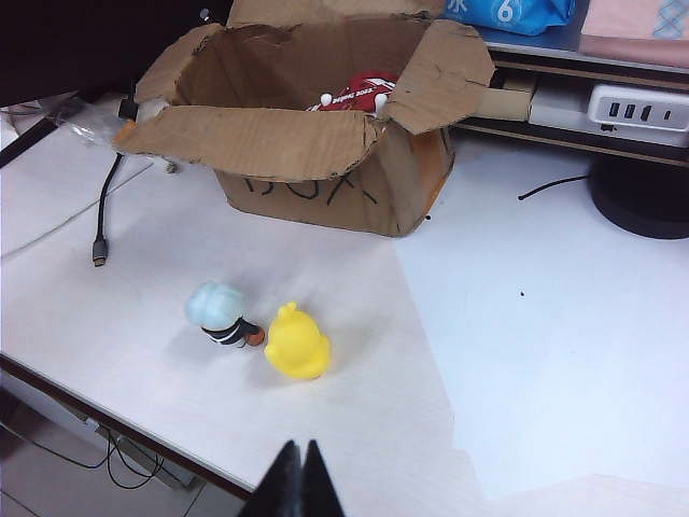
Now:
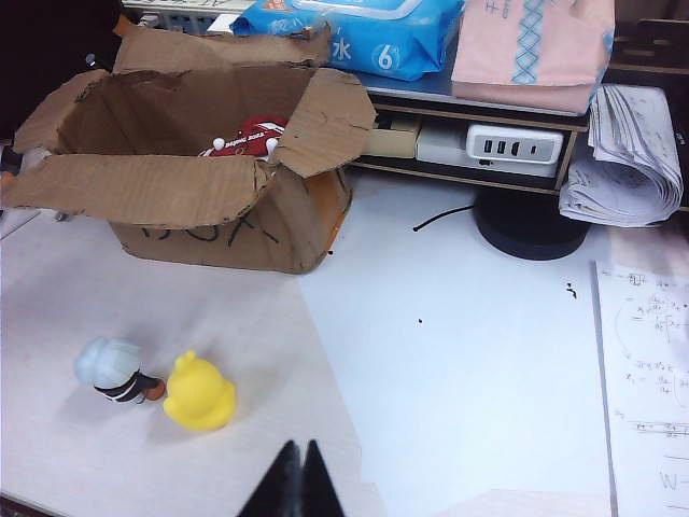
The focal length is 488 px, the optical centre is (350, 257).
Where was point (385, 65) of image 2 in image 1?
[505, 17]
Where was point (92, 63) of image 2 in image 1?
[205, 17]
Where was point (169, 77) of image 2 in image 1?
[280, 31]
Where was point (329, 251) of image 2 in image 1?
[427, 216]
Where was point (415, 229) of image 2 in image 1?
[520, 198]
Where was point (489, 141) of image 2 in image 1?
[616, 104]
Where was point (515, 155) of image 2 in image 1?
[644, 121]
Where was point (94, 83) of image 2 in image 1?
[209, 37]
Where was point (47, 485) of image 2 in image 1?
[156, 414]
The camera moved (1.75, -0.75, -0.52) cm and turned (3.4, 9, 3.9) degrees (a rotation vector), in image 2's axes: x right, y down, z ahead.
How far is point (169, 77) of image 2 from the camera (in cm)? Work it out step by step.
Match in image 1: (280, 31)
Lens distortion: small
Corrected for the turn = (280, 31) rotated by (-3.4, -9, -3.9) degrees = (187, 65)
Parallax in x = 187 − 169 = 18 px
Pixels from centre = 187 − 350 = -163 px
Depth = (focal length × move right − pixels from centre × move ahead) / parallax = (488 × 1.75 − (-163) × (-0.52)) / 18 = (854 − 84.76) / 18 = 769.24 / 18 = 42.7 cm
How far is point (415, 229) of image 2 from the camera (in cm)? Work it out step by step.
Match in image 1: (520, 198)
Lens distortion: small
Corrected for the turn = (520, 198) rotated by (-3.4, -9, -3.9) degrees = (434, 221)
Parallax in x = 434 − 415 = 19 px
Pixels from centre = 434 − 350 = 84 px
Depth = (focal length × move right − pixels from centre × move ahead) / parallax = (488 × 1.75 − 84 × (-0.52)) / 19 = (854 − (-43.68)) / 19 = 897.68 / 19 = 47.2 cm
